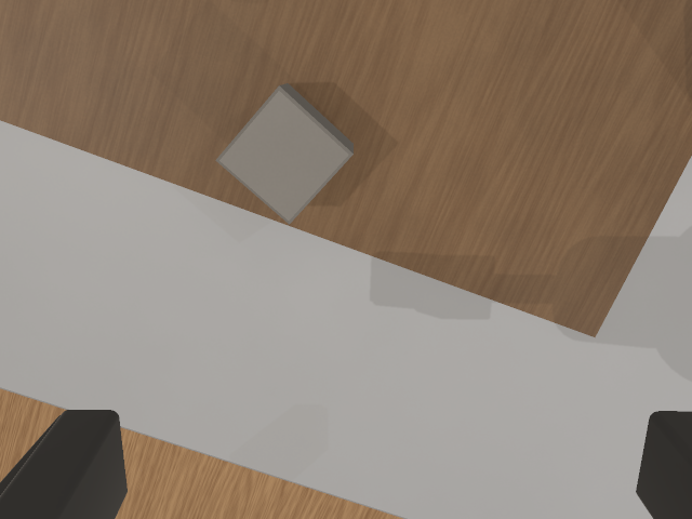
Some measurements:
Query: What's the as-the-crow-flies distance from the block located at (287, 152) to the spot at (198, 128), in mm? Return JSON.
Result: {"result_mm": 45}
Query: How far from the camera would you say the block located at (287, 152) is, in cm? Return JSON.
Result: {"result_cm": 19.3}
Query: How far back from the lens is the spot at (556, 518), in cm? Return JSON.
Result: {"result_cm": 26.5}
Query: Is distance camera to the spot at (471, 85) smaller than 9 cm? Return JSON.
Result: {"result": false}
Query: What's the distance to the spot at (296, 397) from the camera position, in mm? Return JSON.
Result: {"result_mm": 250}
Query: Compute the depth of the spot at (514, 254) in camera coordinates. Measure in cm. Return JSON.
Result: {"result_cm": 23.2}
